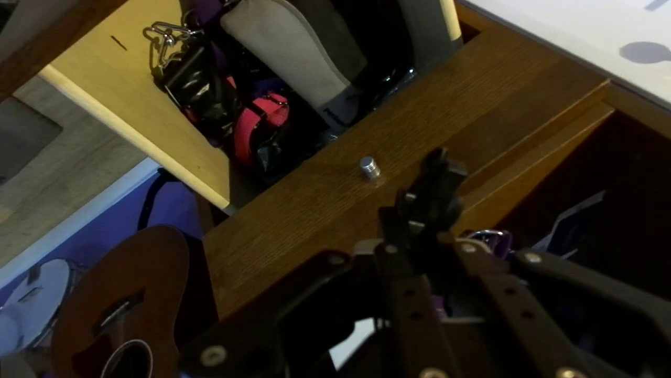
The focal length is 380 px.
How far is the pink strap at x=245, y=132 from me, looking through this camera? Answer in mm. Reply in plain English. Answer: In camera coordinates, the pink strap at x=245, y=132 has a depth of 462 mm.
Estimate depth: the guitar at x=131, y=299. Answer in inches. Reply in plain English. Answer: Looking through the camera, the guitar at x=131, y=299 is about 30.5 in away.
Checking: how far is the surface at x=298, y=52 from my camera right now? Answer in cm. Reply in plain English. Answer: Seen from the camera, the surface at x=298, y=52 lies at a depth of 41.0 cm.
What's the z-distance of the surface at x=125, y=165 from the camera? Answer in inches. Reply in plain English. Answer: The distance between the lens and the surface at x=125, y=165 is 57.1 in.
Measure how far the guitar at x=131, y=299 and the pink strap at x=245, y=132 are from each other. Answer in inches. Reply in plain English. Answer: The real-world distance between the guitar at x=131, y=299 and the pink strap at x=245, y=132 is approximately 20.5 in.
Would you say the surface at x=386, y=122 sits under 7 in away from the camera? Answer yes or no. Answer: No.
